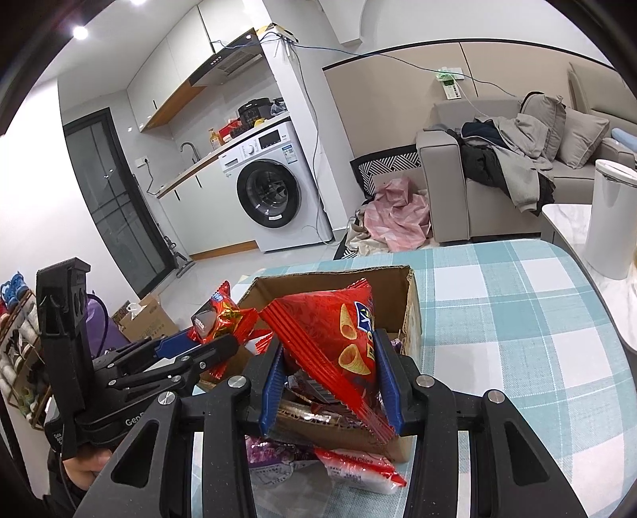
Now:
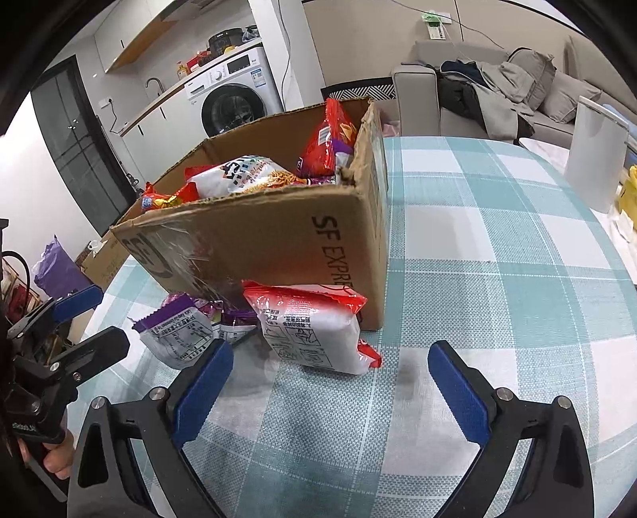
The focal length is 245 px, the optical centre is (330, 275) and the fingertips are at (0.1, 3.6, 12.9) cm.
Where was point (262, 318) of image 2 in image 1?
[329, 470]
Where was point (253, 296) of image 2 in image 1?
[321, 455]
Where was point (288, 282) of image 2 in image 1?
[344, 448]
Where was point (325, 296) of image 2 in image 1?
[371, 464]
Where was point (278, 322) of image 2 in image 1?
[340, 475]
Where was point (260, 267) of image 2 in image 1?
[325, 440]
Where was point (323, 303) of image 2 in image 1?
[370, 468]
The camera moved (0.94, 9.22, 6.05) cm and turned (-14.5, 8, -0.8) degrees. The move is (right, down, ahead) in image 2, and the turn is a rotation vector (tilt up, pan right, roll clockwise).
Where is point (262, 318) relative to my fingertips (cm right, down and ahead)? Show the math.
Same point in image 1: (329, 470)
Lens distortion: too large to triangulate
Estimated depth ≈ 12.2 cm
Right of the camera = (x - centre x) × depth / focal length = (262 - 330) × 12.2 / 245 = -3.4 cm
Down from the camera = (y - centre y) × depth / focal length = (318 - 275) × 12.2 / 245 = 2.1 cm
Offset = (right, down, depth) - fingertips = (-3.4, 2.1, 12.2) - (0.1, 3.6, 12.9) = (-3.5, -1.5, -0.7) cm
Would the fingertips close on that exact spot? maybe
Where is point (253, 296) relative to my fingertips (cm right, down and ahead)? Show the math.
Same point in image 1: (321, 455)
Lens distortion: too large to triangulate
Estimated depth ≈ 12.7 cm
Right of the camera ≈ -4.2 cm
Down from the camera ≈ 1.1 cm
Offset = (right, down, depth) - fingertips = (-4.2, 1.1, 12.7) - (0.1, 3.6, 12.9) = (-4.3, -2.5, -0.2) cm
Would the fingertips close on that exact spot? no
